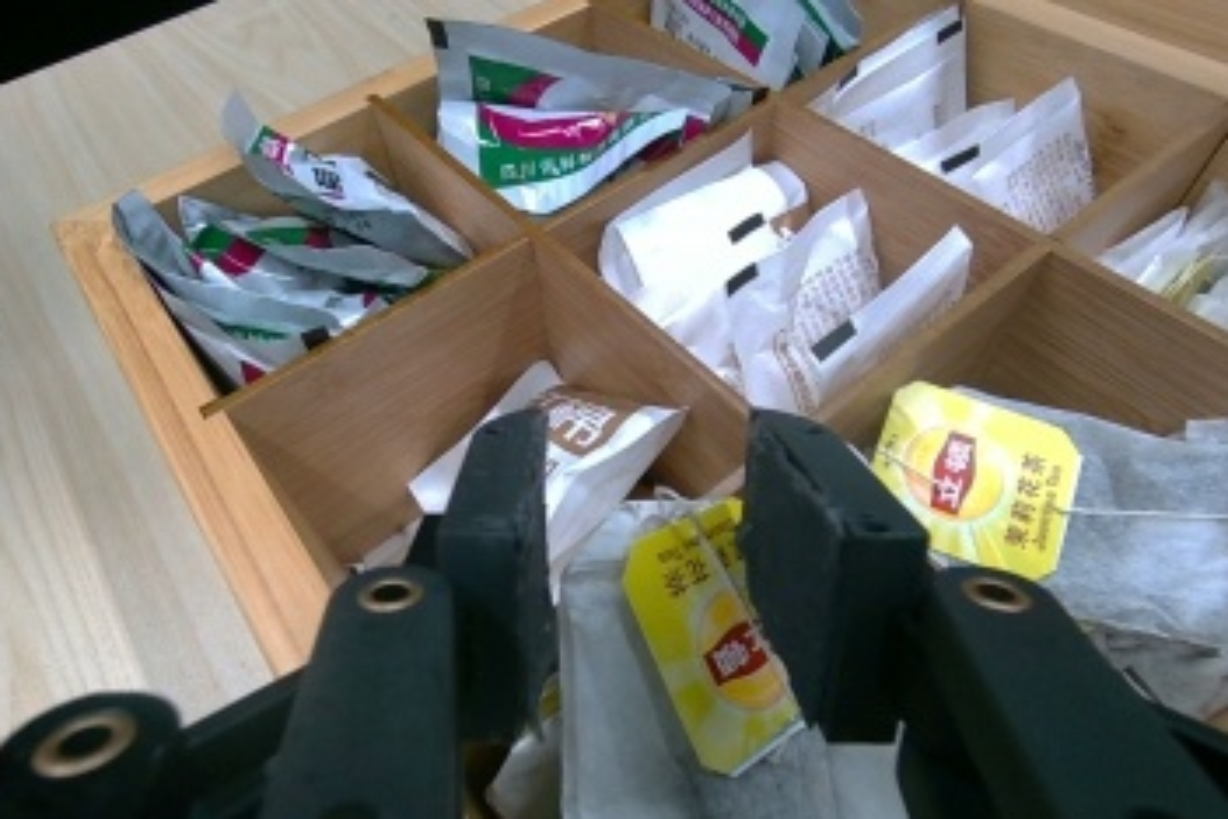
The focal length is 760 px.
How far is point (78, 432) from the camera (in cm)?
23.3
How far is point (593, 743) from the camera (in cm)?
9.8
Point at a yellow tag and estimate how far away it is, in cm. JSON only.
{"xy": [974, 463], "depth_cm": 12.7}
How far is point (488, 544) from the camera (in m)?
0.069
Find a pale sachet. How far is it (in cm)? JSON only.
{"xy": [337, 190], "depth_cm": 16.6}
